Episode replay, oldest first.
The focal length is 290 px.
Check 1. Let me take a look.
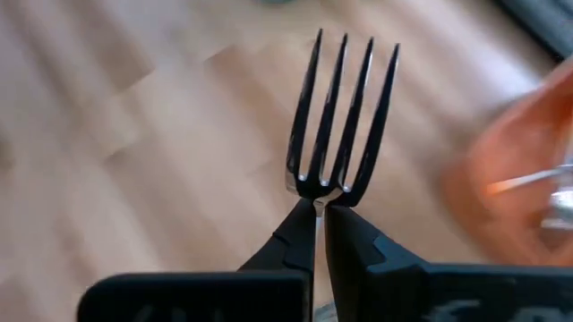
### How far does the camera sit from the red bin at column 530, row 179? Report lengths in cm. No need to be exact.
~25 centimetres

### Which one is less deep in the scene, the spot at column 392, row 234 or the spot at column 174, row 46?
the spot at column 392, row 234

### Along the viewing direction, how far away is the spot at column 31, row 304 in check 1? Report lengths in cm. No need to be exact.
~23 centimetres

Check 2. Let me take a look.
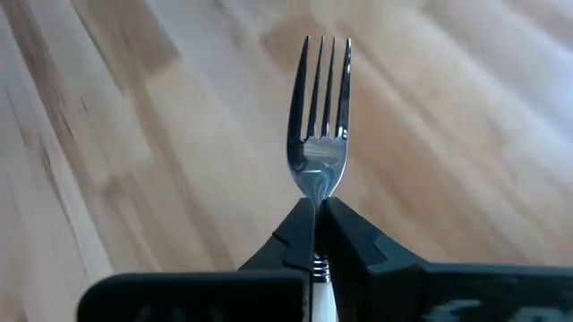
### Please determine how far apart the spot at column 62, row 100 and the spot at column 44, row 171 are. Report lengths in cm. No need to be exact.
~5 centimetres

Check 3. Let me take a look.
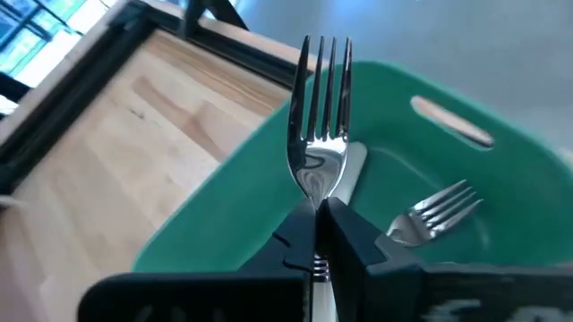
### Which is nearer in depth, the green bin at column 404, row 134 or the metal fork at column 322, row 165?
the metal fork

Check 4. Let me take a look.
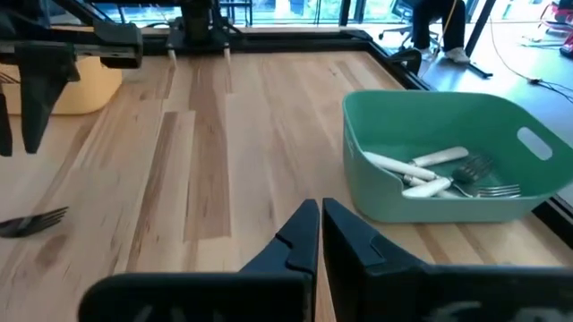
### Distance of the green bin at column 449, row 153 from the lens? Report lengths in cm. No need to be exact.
~36 centimetres

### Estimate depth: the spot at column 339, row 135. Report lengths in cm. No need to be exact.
~40 centimetres

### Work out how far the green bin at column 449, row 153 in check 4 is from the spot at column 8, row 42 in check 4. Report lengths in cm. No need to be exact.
~43 centimetres

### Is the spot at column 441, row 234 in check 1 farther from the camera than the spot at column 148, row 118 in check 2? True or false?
true

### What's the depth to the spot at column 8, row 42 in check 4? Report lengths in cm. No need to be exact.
~20 centimetres

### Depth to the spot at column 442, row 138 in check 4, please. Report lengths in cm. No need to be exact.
~37 centimetres

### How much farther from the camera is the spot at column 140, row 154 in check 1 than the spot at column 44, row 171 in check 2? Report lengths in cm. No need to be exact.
9 centimetres

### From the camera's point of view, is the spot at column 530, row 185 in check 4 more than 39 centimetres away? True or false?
false

